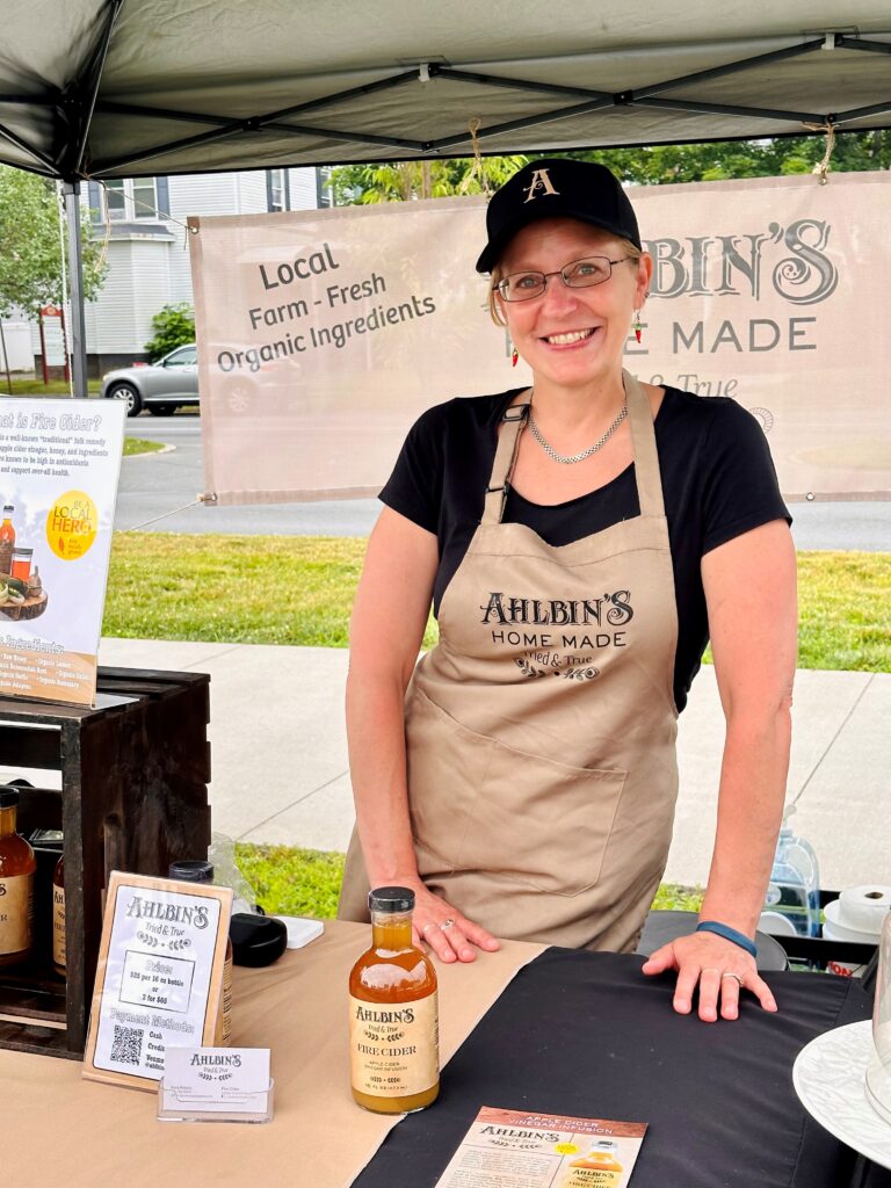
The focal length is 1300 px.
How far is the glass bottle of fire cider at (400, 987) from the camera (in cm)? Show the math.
Opposite edges: (390, 887), (396, 1115)
Real size ≈ 18.0 cm
Size in the image = √((396 - 390)² + (1115 - 887)²) = 228 px
Distance = focal length × real size / size in the image = 1300 × 18.0 / 228 = 102.6 cm
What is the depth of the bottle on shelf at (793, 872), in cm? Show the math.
Opposite edges: (795, 808), (767, 932)
Real size ≈ 28.1 cm
Size in the image = √((795 - 767)² + (932 - 808)²) = 127 px
Distance = focal length × real size / size in the image = 1300 × 28.1 / 127 = 287.6 cm
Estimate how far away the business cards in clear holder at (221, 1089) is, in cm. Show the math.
Opposite edges: (160, 1084), (272, 1086)
Real size ≈ 9.2 cm
Size in the image = √((272 - 160)² + (1086 - 1084)²) = 112 px
Distance = focal length × real size / size in the image = 1300 × 9.2 / 112 = 106.8 cm
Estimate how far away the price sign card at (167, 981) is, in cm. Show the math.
Opposite edges: (178, 880), (149, 1091)
Real size ≈ 18.3 cm
Size in the image = √((178 - 149)² + (1091 - 880)²) = 213 px
Distance = focal length × real size / size in the image = 1300 × 18.3 / 213 = 111.7 cm
